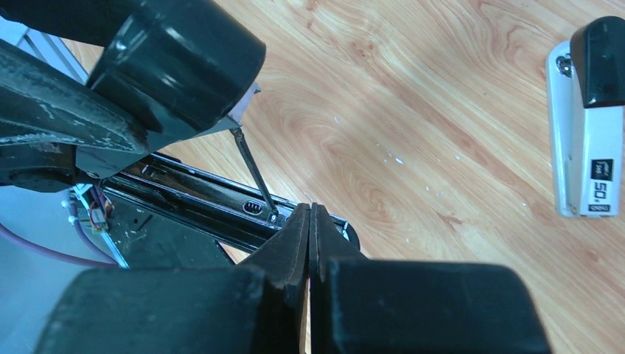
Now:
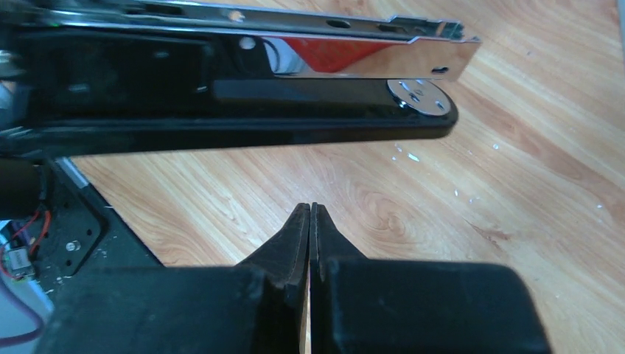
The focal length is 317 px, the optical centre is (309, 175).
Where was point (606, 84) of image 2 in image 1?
[534, 120]
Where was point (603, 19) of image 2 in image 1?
[535, 75]
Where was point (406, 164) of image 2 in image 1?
[393, 165]
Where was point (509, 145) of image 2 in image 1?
[466, 157]
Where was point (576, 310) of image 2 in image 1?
hidden
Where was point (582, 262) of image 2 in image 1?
[509, 242]
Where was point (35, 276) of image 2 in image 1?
[107, 230]
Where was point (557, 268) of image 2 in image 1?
[492, 246]
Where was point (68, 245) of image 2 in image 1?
[138, 208]
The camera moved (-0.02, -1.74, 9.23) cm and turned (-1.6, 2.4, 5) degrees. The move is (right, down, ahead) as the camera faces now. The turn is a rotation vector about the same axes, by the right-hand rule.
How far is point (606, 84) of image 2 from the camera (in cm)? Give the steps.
Same point in image 1: (534, 120)
Lens distortion: small
Corrected for the turn = (534, 120) rotated by (1.6, -2.4, -5) degrees = (510, 94)
Parallax in x = 510 - 606 = -96 px
Pixels from centre = 510 - 309 = 201 px
Depth = (focal length × move right - pixels from centre × move ahead) / parallax = (317 × (-0.02) - 201 × 9.23) / (-96) = (-6.34 - 1855.23) / (-96) = -1861.57 / (-96) = 19.4 cm
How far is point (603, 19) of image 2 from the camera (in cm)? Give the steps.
Same point in image 1: (535, 75)
Lens distortion: small
Corrected for the turn = (535, 75) rotated by (1.6, -2.4, -5) degrees = (508, 50)
Parallax in x = 508 - 603 = -95 px
Pixels from centre = 508 - 309 = 199 px
Depth = (focal length × move right - pixels from centre × move ahead) / parallax = (317 × (-0.02) - 199 × 9.23) / (-95) = (-6.34 - 1836.77) / (-95) = -1843.11 / (-95) = 19.4 cm
